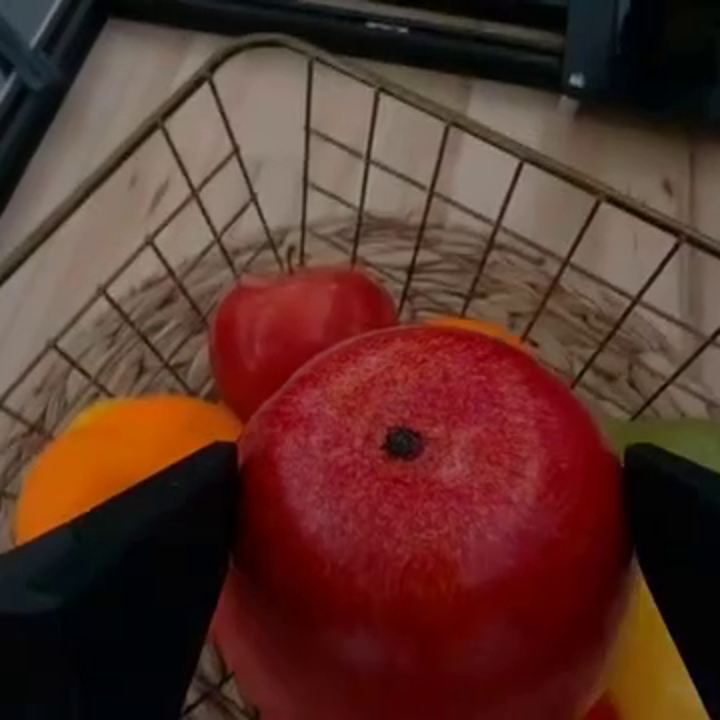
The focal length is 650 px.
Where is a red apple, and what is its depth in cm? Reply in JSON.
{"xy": [425, 525], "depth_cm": 8.8}
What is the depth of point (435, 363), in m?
0.107
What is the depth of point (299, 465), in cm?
9.6
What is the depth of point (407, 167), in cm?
37.8
